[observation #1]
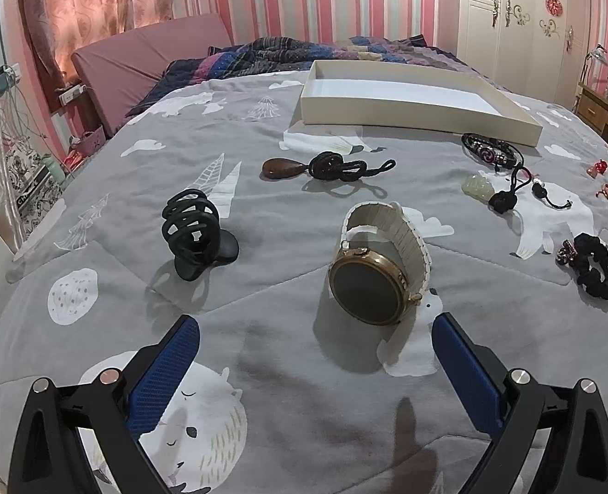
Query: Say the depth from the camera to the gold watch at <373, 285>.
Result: Approximately 5.2 inches.
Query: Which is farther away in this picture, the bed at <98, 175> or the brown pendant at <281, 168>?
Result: It's the bed.
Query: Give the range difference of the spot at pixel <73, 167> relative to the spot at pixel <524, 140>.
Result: I'd say 28.2 inches.
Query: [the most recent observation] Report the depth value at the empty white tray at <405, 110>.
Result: The camera is 11.1 inches from the empty white tray at <405, 110>.
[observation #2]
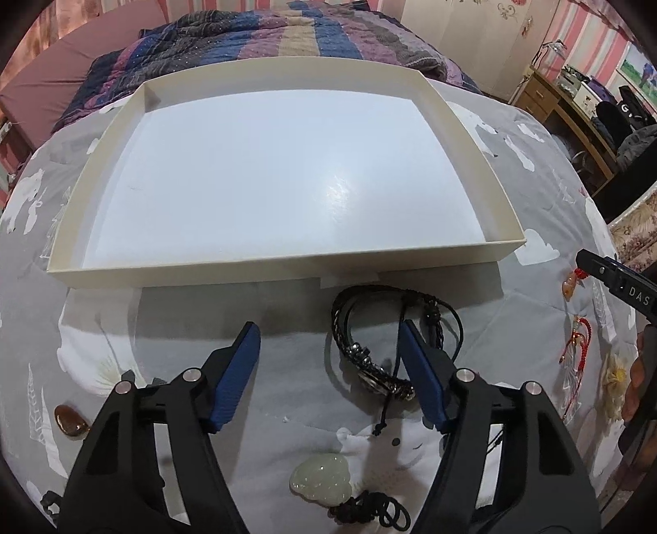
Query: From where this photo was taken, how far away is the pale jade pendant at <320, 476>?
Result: 3.8 inches from the camera.
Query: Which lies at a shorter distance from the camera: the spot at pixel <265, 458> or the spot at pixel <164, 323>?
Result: That would be the spot at pixel <265, 458>.
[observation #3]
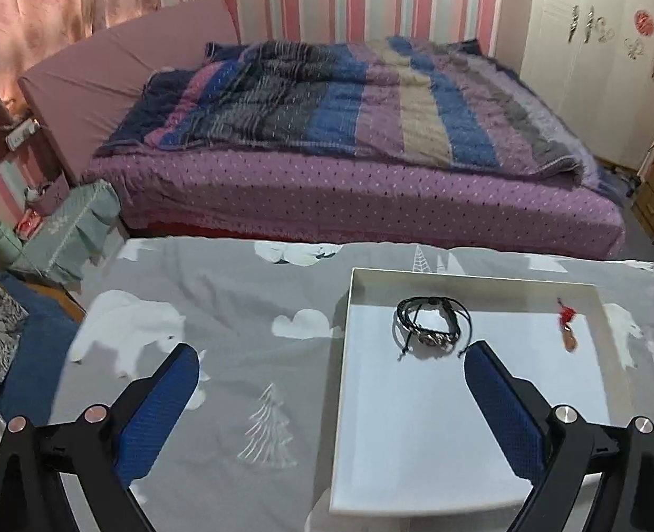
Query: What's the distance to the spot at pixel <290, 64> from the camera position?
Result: I'd say 54.7 inches.
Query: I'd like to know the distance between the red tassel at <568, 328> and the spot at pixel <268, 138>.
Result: About 39.8 inches, straight-line.
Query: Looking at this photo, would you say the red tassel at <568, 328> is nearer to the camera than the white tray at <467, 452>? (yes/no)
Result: no
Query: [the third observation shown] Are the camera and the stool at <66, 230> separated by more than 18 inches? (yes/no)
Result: yes
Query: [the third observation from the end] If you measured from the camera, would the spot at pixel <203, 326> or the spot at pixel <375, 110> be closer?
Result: Pretty sure it's the spot at pixel <203, 326>.
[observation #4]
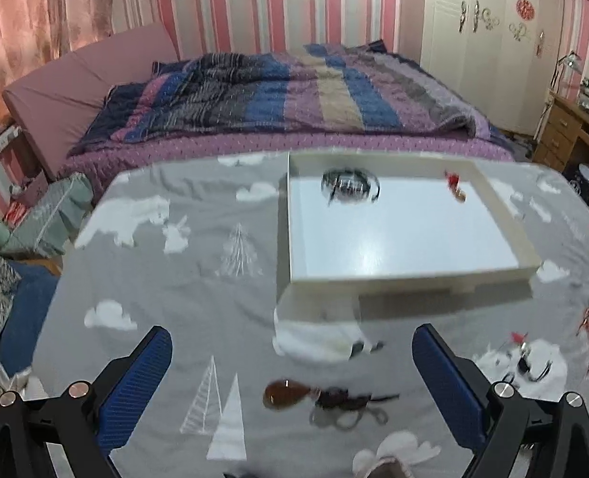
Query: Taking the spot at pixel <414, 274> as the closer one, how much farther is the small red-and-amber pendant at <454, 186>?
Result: Around 6.1 inches deeper.
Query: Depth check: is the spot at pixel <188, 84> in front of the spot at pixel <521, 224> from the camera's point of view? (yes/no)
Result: no
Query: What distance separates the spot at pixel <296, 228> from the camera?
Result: 14.6 inches.
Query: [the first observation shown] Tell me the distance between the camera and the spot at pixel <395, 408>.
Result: Roughly 4.5 inches from the viewpoint.
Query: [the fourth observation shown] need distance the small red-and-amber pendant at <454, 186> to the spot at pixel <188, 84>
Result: Close to 62.1 inches.
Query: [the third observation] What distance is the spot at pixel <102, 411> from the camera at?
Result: Estimated at 2.5 inches.
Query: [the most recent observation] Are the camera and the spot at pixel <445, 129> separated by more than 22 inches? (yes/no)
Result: yes
